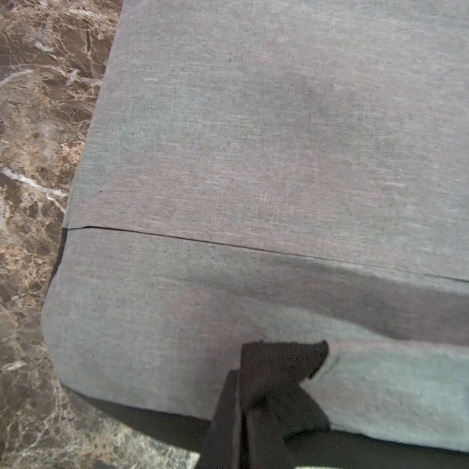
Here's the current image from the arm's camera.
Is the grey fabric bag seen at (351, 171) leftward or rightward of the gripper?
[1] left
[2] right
2
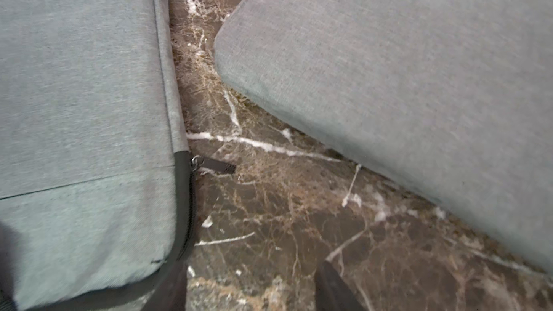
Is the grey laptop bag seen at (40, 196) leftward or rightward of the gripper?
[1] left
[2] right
1
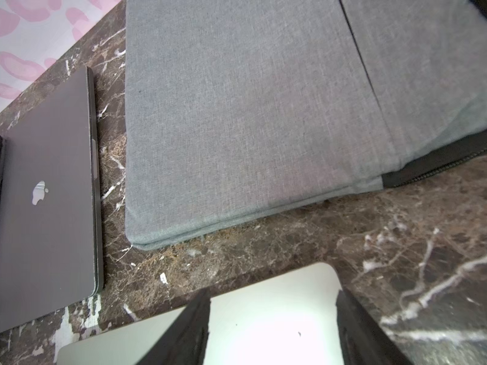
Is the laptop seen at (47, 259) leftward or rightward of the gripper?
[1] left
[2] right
1
